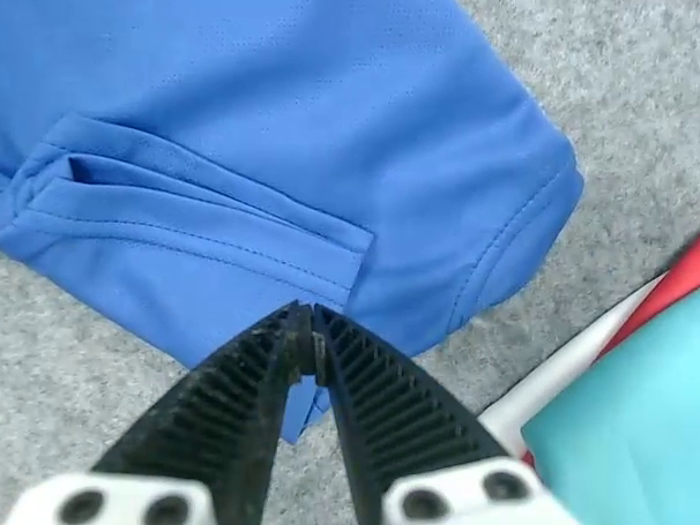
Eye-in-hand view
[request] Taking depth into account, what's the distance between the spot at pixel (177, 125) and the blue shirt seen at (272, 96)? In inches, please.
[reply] approx 1.2 inches
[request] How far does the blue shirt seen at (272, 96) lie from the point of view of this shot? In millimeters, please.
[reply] Roughly 166 millimeters.
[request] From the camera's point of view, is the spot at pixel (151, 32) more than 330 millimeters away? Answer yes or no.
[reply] No.
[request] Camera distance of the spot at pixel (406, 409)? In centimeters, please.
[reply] I'd estimate 9.6 centimeters.
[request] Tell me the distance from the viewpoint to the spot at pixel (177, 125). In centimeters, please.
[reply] It's about 16.4 centimeters away.
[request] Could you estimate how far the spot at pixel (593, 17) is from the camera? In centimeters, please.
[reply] Somewhere near 18.8 centimeters.
